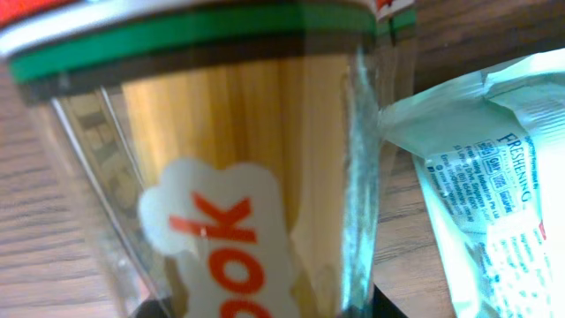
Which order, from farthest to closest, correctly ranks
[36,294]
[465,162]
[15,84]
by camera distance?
[36,294]
[15,84]
[465,162]

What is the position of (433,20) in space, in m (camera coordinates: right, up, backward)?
(0.049, 0.043, -0.089)

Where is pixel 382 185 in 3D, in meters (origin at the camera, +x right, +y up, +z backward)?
(0.037, -0.010, -0.103)

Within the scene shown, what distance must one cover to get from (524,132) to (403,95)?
0.03 metres

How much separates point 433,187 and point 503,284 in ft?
0.11

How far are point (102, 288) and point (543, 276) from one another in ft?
0.50

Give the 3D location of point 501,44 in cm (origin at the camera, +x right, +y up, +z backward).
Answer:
(7.1, 3.6, -9.0)

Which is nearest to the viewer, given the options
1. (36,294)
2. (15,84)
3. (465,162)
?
(465,162)

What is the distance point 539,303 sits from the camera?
3.17 inches

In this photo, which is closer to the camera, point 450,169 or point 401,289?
point 450,169

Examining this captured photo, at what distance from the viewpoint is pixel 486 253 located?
8.1cm

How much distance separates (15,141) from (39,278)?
0.06 metres

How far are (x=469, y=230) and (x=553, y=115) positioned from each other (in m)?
0.04

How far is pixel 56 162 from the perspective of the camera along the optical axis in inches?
4.12

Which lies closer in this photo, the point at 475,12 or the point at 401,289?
the point at 475,12

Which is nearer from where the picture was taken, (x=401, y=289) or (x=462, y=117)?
(x=462, y=117)

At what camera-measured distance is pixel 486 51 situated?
0.09 metres

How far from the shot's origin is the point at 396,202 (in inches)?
4.12

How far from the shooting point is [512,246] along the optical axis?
78 mm

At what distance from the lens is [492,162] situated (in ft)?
0.24

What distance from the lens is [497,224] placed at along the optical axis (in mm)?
78

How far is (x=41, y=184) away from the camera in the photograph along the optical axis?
4.23 inches
